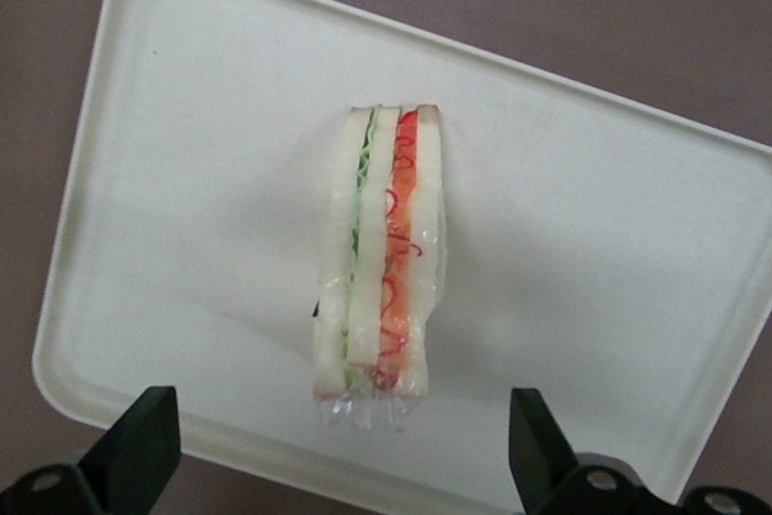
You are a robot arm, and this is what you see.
1. How far in front of the end effector tip, along its axis, is the sandwich at (384, 253)?
~3.0 in
2. What distance lies between the tray at (605, 237) and the tips of the gripper?
~7.6 in
3. which way to nudge the arm for the sandwich at (384, 253), left or right
right
